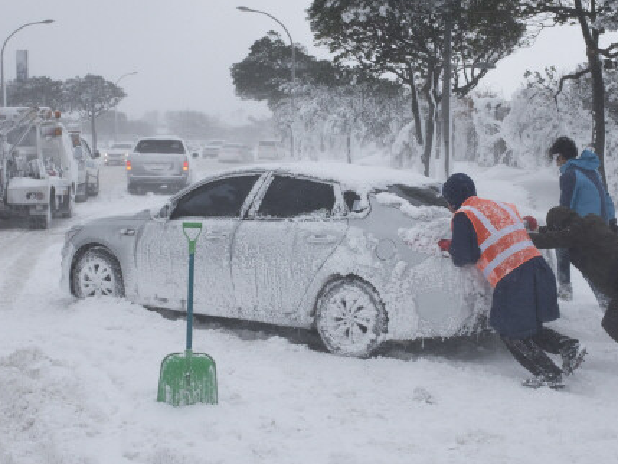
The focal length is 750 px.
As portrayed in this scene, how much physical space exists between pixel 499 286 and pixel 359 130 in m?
36.7

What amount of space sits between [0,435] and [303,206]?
2.89 m

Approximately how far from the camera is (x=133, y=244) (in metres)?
6.85

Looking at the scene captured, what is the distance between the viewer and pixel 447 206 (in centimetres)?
604

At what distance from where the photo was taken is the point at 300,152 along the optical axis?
48344 mm

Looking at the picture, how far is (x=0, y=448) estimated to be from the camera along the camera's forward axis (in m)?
3.94

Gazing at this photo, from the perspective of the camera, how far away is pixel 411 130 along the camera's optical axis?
127 feet

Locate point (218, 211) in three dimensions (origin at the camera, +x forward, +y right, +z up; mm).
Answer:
(6555, -794, 183)

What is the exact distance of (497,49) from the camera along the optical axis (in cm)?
2386

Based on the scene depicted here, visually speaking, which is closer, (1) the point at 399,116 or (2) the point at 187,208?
(2) the point at 187,208

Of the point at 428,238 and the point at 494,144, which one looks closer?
the point at 428,238

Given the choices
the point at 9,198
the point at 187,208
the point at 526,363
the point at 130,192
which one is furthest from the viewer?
the point at 130,192

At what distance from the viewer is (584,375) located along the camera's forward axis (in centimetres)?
540

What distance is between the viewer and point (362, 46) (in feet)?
81.1

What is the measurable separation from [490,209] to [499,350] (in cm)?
149

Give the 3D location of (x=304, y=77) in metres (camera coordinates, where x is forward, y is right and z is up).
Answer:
(42.11, -0.25, 8.71)

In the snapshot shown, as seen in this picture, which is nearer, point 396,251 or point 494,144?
point 396,251

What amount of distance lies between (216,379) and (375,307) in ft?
4.26

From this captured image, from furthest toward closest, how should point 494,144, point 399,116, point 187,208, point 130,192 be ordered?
point 399,116
point 494,144
point 130,192
point 187,208

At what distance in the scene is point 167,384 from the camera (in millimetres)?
4554

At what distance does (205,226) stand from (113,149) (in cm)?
4777

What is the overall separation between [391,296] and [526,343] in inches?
37.5

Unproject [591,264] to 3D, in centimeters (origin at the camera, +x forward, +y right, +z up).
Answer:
(543, 200, -23)
